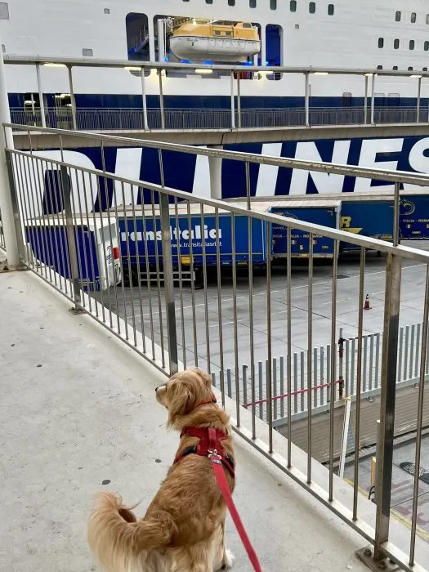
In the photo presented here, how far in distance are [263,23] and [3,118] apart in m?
28.5

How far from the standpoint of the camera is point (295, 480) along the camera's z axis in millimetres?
2689

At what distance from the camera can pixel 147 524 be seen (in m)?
1.63

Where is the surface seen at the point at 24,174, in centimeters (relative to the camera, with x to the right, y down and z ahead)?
(-195, -114, 608)

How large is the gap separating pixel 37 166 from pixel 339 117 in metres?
27.5

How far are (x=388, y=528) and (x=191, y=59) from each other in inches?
1203

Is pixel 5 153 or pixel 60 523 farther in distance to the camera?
pixel 5 153

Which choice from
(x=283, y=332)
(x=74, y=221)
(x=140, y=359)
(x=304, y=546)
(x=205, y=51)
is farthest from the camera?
(x=205, y=51)

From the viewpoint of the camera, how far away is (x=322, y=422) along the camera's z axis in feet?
39.6

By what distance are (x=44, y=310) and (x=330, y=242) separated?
1505cm

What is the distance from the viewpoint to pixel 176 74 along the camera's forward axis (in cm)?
2843

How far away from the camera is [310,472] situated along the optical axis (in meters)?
2.61

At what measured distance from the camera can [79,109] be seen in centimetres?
2588

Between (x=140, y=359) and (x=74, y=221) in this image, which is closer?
(x=140, y=359)

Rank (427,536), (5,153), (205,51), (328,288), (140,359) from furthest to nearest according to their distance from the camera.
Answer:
1. (205,51)
2. (328,288)
3. (427,536)
4. (5,153)
5. (140,359)

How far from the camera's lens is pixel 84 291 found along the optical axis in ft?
17.4

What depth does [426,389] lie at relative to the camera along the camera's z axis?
44.9 feet

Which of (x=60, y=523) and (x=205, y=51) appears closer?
(x=60, y=523)

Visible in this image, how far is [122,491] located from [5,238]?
15.2 ft

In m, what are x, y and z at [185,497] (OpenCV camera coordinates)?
(-0.09, 0.63, 1.73)

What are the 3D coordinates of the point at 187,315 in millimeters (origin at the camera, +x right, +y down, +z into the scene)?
(-679, 742, 14836)

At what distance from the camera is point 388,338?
2021 millimetres

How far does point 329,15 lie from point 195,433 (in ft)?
116
